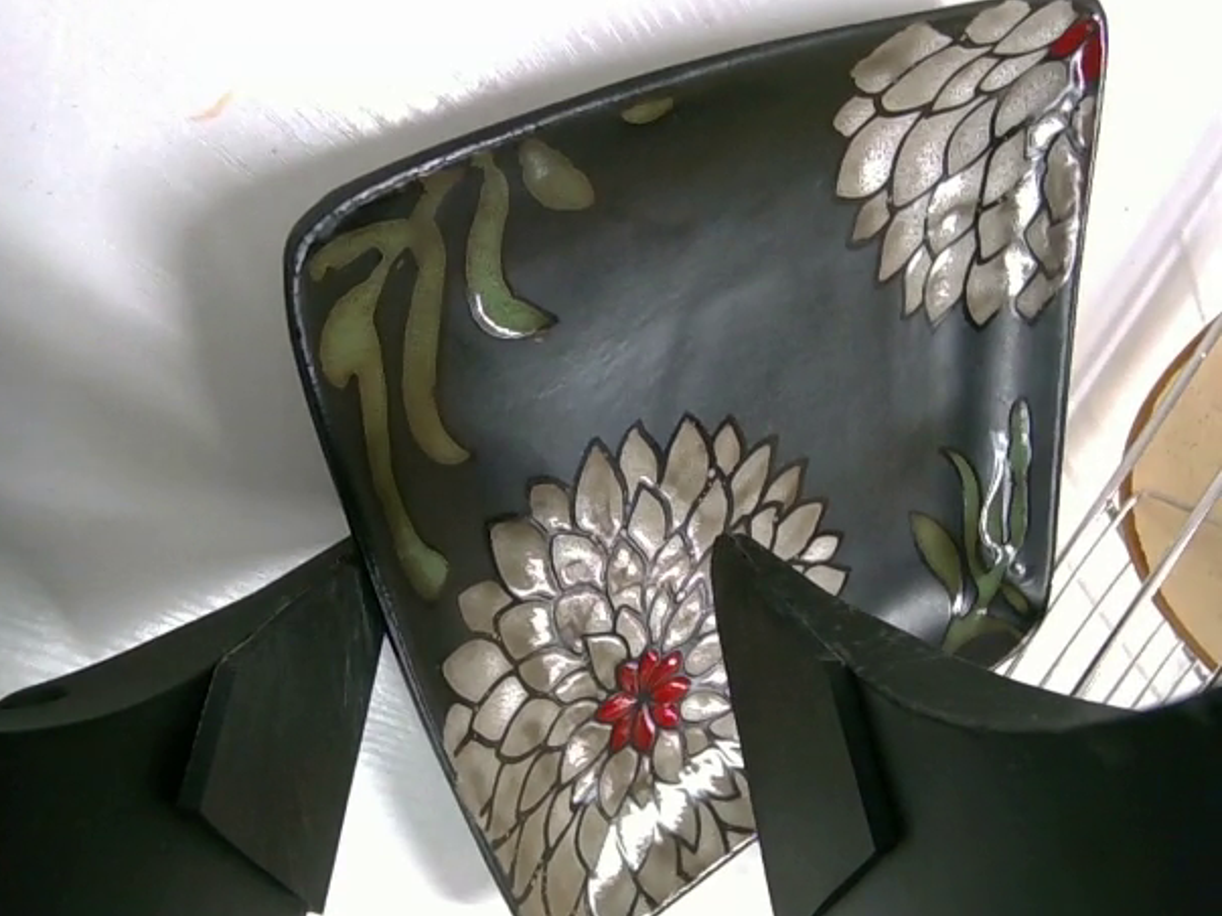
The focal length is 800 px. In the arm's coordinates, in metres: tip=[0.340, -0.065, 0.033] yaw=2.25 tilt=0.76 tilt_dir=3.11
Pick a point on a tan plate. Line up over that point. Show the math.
Tan plate: at (1184, 454)
Where the gripper would land: (524, 530)
Gap right in the picture ≈ 0.236 m
Gap up in the picture ≈ -0.024 m (as if seen from straight overhead; perspective puts the point's pixel above the landing spot)
Picture right, in the arm's axes = (cos(yaw), sin(yaw)) = (cos(2.25), sin(2.25)) = (-0.628, 0.778)
Picture up, in the arm's axes = (-sin(yaw), cos(yaw)) = (-0.778, -0.628)
Move = gap right · picture right + gap up · picture up = 0.236 · (-0.628, 0.778) + (-0.024) · (-0.778, -0.628) = (-0.130, 0.199) m
Target = tip + move = (0.340, -0.065) + (-0.130, 0.199) = (0.210, 0.134) m
Distance to move = √((-0.130)² + 0.199²) = 0.238 m
Lined up before the move (within 0.02 m)? 0.238 ≥ 0.02, so no
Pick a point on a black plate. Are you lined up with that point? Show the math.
Black plate: at (746, 292)
Where the gripper would land: (524, 530)
Gap right in the picture ≈ 0.055 m
Gap up in the picture ≈ 0.041 m
Picture right, in the arm's axes = (cos(yaw), sin(yaw)) = (cos(2.25), sin(2.25)) = (-0.628, 0.778)
Picture up, in the arm's axes = (-sin(yaw), cos(yaw)) = (-0.778, -0.628)
Move = gap right · picture right + gap up · picture up = 0.055 · (-0.628, 0.778) + 0.041 · (-0.778, -0.628) = (-0.066, 0.017) m
Target = tip + move = (0.340, -0.065) + (-0.066, 0.017) = (0.274, -0.048) m
Distance to move = √((-0.066)² + 0.017²) = 0.068 m
Lined up (within 0.02 m)? 0.068 ≥ 0.02, so no
